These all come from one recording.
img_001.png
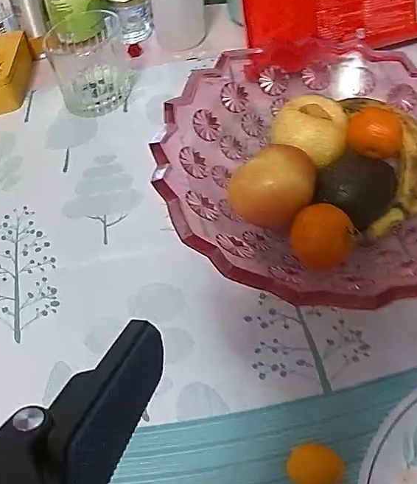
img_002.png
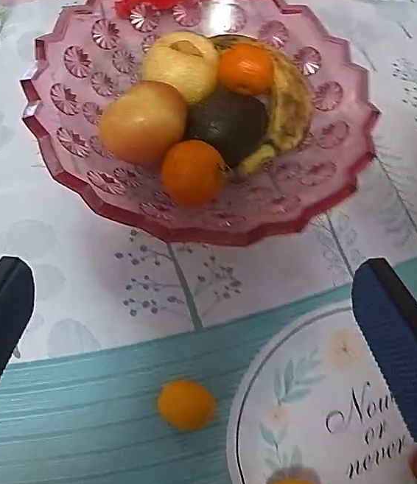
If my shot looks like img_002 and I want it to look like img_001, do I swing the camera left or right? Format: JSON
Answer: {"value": "left"}
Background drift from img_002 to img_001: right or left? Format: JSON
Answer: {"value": "right"}
